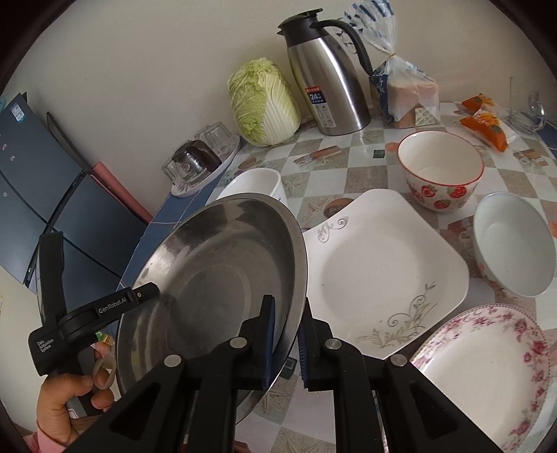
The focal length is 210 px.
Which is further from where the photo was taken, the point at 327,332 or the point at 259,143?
the point at 259,143

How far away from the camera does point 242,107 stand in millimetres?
375

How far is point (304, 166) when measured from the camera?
1.230ft

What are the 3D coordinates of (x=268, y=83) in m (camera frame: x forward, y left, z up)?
(0.337, 0.027, 0.324)

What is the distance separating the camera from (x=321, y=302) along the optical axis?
0.220 meters

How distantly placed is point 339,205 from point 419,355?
21.9cm

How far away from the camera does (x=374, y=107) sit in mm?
383

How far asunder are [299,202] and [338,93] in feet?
0.767

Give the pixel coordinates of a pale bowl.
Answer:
(515, 244)

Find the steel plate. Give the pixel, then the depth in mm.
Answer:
(216, 279), 192 mm

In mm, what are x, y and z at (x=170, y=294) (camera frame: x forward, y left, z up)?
(217, 128, -56)

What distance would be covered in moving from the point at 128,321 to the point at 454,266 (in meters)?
0.341

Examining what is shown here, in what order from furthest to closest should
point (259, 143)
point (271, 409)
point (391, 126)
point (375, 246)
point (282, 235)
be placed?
point (259, 143)
point (391, 126)
point (375, 246)
point (271, 409)
point (282, 235)

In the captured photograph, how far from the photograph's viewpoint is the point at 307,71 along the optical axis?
302mm

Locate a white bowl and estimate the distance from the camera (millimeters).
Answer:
(258, 181), 336 millimeters

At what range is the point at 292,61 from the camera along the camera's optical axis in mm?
304

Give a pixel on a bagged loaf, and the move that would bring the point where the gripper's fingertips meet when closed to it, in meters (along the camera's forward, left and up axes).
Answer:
(407,91), offset (0.112, -0.209, 0.295)

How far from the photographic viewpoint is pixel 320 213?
298mm

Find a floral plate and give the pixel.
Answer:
(487,369)

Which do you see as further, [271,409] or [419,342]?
[271,409]

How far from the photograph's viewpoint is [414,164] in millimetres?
241

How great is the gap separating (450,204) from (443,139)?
0.102 meters

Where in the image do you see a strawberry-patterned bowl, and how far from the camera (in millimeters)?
(440,171), 236 millimeters
